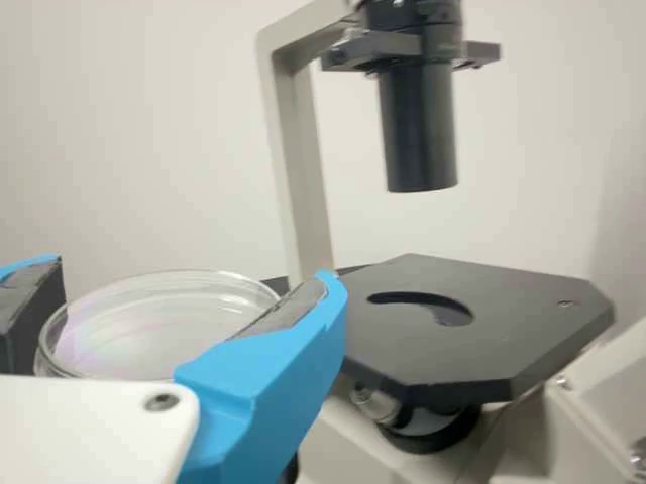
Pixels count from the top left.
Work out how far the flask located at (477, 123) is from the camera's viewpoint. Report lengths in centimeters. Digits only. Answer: Not in view.
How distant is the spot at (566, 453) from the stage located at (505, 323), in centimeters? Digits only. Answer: 7.3
